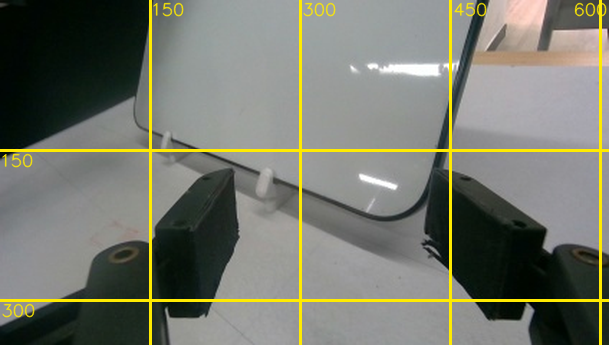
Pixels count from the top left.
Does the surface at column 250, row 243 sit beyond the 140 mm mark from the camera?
yes
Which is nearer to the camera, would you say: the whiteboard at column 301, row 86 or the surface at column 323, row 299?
the surface at column 323, row 299
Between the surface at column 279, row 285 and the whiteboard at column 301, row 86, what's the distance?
141 mm
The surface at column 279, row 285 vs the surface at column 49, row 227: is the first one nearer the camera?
yes
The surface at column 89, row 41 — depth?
620 mm
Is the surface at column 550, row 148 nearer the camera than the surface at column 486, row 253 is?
no
